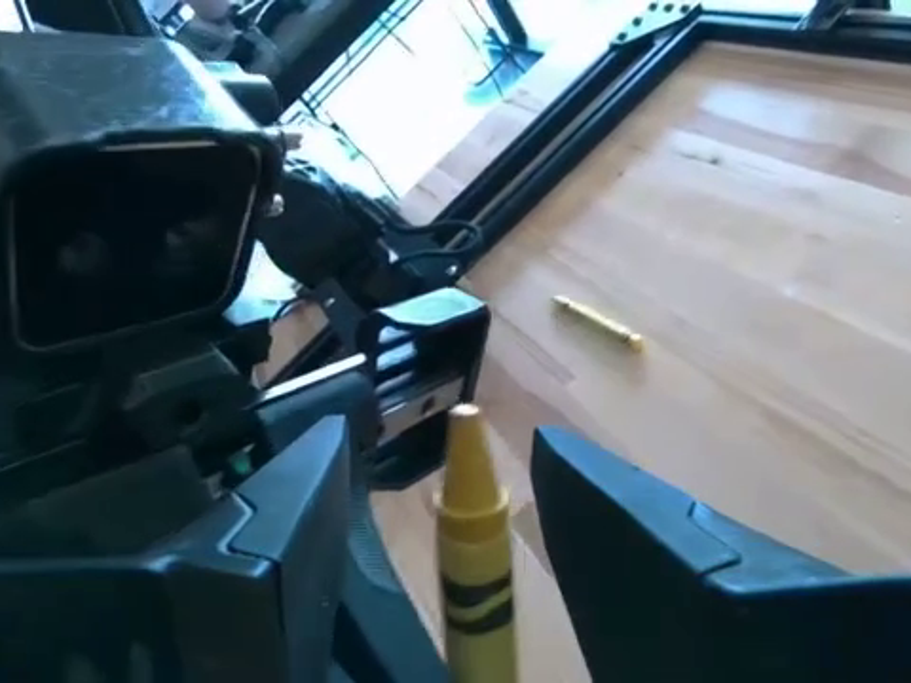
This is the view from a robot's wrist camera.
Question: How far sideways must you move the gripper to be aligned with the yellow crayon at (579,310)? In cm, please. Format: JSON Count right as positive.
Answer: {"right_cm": 12.4}

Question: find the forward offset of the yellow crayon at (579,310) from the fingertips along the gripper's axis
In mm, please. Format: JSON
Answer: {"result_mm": 347}

